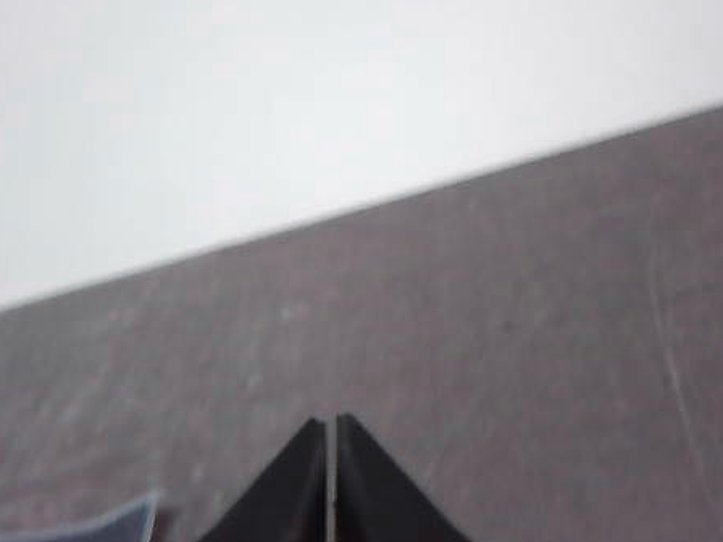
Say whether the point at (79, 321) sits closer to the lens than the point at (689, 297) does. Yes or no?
no

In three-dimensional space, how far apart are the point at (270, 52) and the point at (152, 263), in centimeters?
26.3 cm

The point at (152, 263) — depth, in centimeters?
78.0 cm

